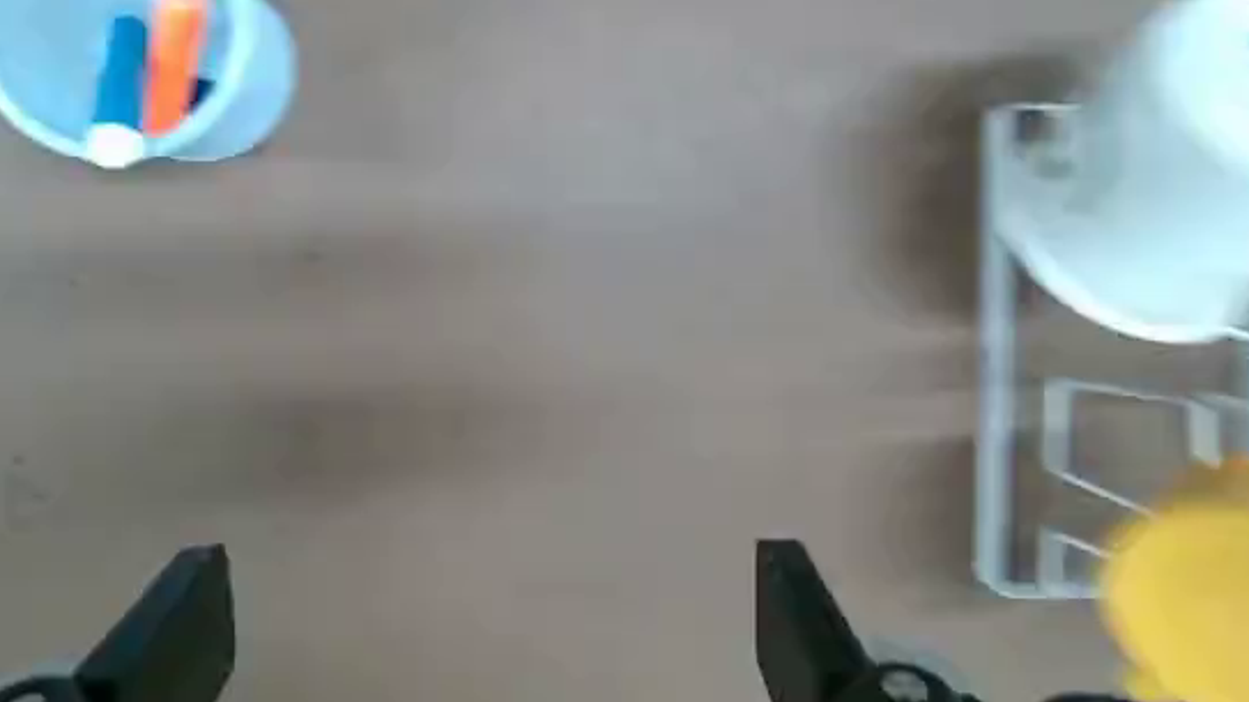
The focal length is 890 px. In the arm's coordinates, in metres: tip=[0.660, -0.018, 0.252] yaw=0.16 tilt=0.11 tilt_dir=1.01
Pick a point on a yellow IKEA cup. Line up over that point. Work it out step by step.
Yellow IKEA cup: at (1194, 574)
Where the gripper would land: (493, 339)
Error right in the image ≈ 0.218 m
Error up in the image ≈ -0.056 m
Image right, in the arm's axes = (cos(yaw), sin(yaw)) = (cos(0.16), sin(0.16)) = (0.987, 0.159)
Image up, in the arm's axes = (-sin(yaw), cos(yaw)) = (-0.159, 0.987)
Move = error right · image right + error up · image up = 0.218 · (0.987, 0.159) + (-0.056) · (-0.159, 0.987) = (0.224, -0.021) m
Goal = tip + move = (0.660, -0.018) + (0.224, -0.021) = (0.884, -0.039) m
Distance to move = √(0.224² + (-0.021)²) = 0.225 m
Already lined up (within 0.02 m)? 0.225 ≥ 0.02, so no
